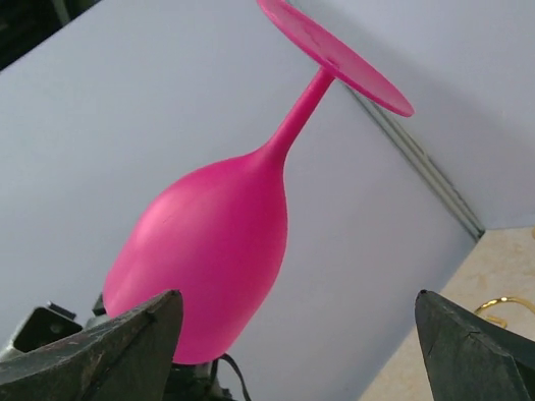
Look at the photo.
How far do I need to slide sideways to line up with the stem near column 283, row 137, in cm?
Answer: 0.7 left
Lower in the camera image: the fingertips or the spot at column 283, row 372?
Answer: the spot at column 283, row 372
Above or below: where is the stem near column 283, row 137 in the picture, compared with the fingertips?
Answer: above
